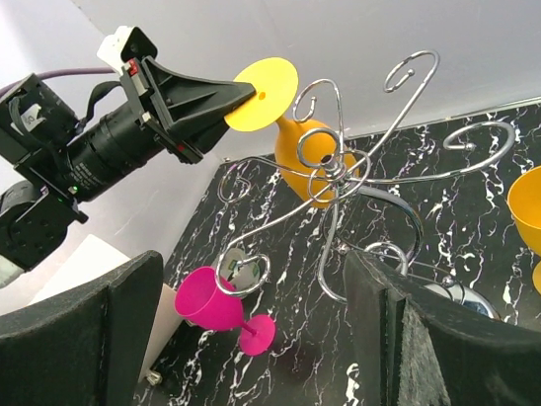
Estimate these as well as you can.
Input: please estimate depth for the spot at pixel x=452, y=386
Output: 6.4 cm
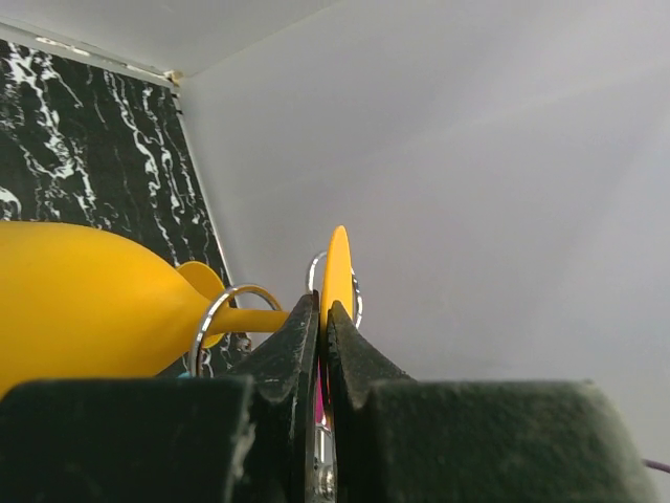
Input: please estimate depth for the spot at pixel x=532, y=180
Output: 55.1 cm
